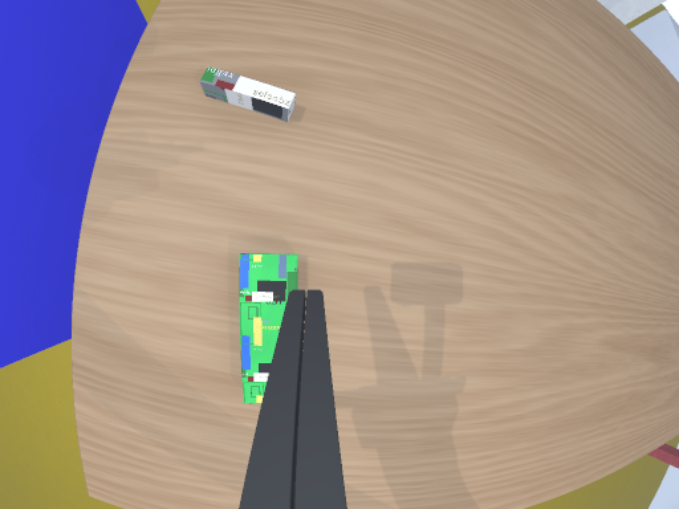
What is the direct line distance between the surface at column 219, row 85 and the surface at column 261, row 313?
17.1 centimeters

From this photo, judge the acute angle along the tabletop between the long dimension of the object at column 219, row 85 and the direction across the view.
19 degrees

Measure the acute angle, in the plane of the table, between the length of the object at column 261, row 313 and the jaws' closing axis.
88 degrees

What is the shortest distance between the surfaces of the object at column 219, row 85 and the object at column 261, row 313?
10.6 centimeters

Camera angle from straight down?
10 degrees

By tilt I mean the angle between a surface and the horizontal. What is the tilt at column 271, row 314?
0 degrees

